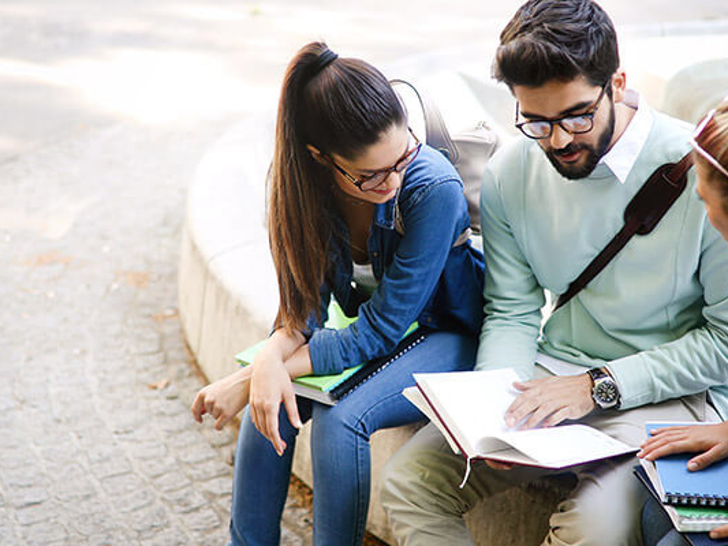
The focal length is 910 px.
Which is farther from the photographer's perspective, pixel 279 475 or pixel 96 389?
pixel 96 389

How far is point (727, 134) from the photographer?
1.86 meters

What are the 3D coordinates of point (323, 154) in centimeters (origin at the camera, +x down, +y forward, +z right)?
(-33, 256, -11)

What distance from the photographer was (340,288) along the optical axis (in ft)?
9.35

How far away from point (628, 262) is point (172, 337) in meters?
2.71

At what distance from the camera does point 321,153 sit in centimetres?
256

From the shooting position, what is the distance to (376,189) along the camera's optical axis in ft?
8.27

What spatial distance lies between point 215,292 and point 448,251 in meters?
1.52

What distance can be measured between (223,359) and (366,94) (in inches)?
70.6

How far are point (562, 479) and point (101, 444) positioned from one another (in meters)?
2.05

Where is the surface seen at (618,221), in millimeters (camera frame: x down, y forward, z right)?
(-141, 2488, 699)

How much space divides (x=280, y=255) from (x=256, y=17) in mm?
8876

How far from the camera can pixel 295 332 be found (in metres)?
2.72

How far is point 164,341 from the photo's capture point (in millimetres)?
4550

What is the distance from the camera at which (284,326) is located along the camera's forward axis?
9.02ft

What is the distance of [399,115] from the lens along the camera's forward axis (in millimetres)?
2477

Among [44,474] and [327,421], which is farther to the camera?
[44,474]

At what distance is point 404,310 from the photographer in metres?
2.62

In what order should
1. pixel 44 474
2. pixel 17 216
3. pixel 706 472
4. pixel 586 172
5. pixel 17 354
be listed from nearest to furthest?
pixel 706 472, pixel 586 172, pixel 44 474, pixel 17 354, pixel 17 216

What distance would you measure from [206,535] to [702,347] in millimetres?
1837

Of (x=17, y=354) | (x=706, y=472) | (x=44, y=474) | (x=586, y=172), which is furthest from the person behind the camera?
(x=17, y=354)

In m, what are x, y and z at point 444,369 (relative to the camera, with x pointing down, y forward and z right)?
(0.29, 2.71, 0.24)

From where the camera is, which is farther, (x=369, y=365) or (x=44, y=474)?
(x=44, y=474)
